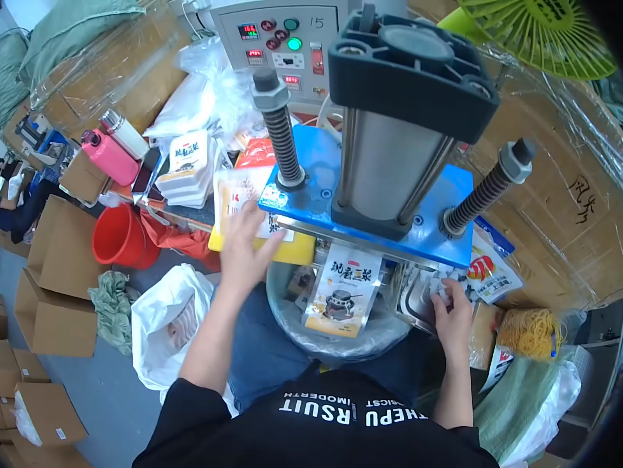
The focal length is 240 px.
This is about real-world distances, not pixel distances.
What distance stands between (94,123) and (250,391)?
2.723ft

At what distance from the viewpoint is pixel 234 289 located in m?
0.310

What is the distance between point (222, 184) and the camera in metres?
0.447

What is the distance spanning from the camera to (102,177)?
0.551m

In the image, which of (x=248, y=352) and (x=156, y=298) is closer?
(x=248, y=352)

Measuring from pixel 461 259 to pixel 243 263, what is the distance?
26.9 cm

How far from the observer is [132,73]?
0.428 metres

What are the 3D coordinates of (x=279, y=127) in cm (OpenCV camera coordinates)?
(-2.3, -8.3, 17.4)

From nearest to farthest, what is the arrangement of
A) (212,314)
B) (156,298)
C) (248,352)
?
(212,314) → (248,352) → (156,298)

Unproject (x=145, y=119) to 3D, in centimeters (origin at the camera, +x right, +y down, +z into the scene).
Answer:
(-56.9, -40.2, 61.8)

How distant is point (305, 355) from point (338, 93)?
0.532 meters

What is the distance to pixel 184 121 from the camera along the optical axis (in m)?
0.567

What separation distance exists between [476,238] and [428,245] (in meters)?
0.167

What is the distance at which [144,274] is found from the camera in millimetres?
1175

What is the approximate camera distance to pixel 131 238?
952 millimetres

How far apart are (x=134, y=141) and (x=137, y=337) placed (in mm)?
634

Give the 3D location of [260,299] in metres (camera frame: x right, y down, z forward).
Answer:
(-0.117, 0.154, 0.543)

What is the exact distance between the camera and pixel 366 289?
0.387m

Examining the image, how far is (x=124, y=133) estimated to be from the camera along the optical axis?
0.492m

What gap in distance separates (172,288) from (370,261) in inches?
25.82

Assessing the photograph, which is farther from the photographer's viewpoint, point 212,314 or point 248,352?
point 248,352

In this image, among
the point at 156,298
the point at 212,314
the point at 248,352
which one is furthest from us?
the point at 156,298
